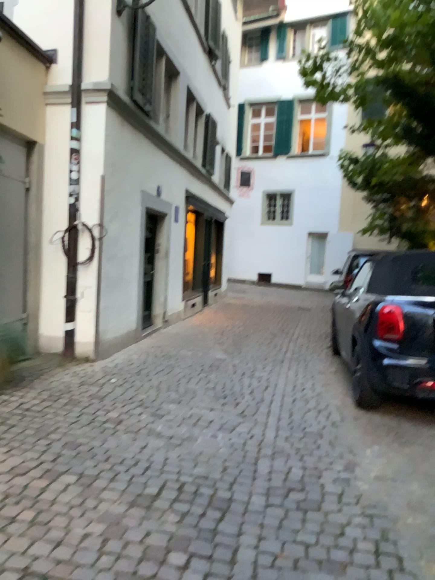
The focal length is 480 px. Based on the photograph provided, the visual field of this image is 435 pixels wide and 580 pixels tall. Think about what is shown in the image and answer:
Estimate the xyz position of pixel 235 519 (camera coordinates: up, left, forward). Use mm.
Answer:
(-1172, -95, 2395)

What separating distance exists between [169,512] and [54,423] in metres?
1.37

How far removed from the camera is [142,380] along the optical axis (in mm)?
4660

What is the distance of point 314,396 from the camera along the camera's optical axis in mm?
4562

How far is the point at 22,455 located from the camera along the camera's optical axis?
2887 millimetres

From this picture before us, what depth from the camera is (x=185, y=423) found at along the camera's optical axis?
3.64m

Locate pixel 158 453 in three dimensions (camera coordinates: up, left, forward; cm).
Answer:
(-108, 37, 307)

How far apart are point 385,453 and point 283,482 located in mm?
890

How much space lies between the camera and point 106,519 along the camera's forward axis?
90.3 inches

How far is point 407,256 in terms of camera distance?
4270mm

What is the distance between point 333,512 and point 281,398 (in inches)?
77.7

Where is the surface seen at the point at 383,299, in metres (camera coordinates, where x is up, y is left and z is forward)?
(-0.13, -1.40, 4.04)

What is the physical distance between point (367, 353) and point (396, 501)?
58.6 inches

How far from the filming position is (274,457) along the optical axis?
3.14m

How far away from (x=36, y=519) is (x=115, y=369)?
9.06ft

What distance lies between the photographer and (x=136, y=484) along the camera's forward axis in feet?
8.68

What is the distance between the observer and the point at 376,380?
3895 millimetres
